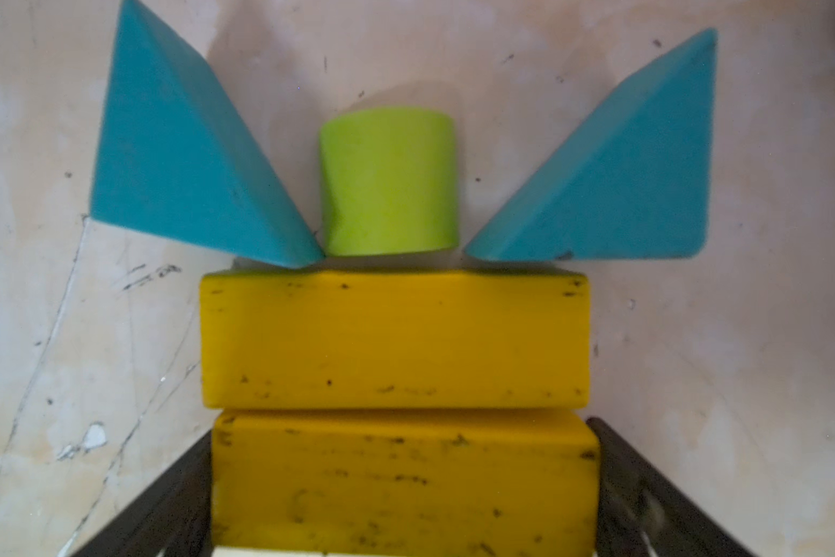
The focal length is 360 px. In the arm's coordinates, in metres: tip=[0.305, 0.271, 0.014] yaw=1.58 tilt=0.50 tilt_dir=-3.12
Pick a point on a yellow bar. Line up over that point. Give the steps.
Yellow bar: at (327, 339)
Spot straight below the gripper: (394, 453)
Offset right in the picture ≈ -0.016 m
Offset up in the picture ≈ 0.030 m
Picture right, in the arm's axes = (cos(yaw), sin(yaw)) = (cos(1.58), sin(1.58)) = (-0.009, 1.000)
Picture up, in the arm's axes = (-sin(yaw), cos(yaw)) = (-1.000, -0.009)
Move = offset right · picture right + offset up · picture up = -0.016 · (-0.009, 1.000) + 0.030 · (-1.000, -0.009) = (-0.030, -0.016) m
Goal = tip + move = (0.305, 0.271) + (-0.030, -0.016) = (0.275, 0.255) m
Distance to move = √((-0.030)² + (-0.016)²) = 0.034 m
Lined up before moving (within 0.02 m)? 0.034 ≥ 0.02, so no
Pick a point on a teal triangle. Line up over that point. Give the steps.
Teal triangle: at (187, 182)
Spot straight below the gripper: (394, 453)
Offset right in the picture ≈ -0.039 m
Offset up in the picture ≈ 0.061 m
Picture right, in the arm's axes = (cos(yaw), sin(yaw)) = (cos(1.58), sin(1.58)) = (-0.009, 1.000)
Picture up, in the arm's axes = (-sin(yaw), cos(yaw)) = (-1.000, -0.009)
Move = offset right · picture right + offset up · picture up = -0.039 · (-0.009, 1.000) + 0.061 · (-1.000, -0.009) = (-0.061, -0.040) m
Goal = tip + move = (0.305, 0.271) + (-0.061, -0.040) = (0.244, 0.231) m
Distance to move = √((-0.061)² + (-0.040)²) = 0.073 m
Lined up before moving (within 0.02 m)? 0.073 ≥ 0.02, so no
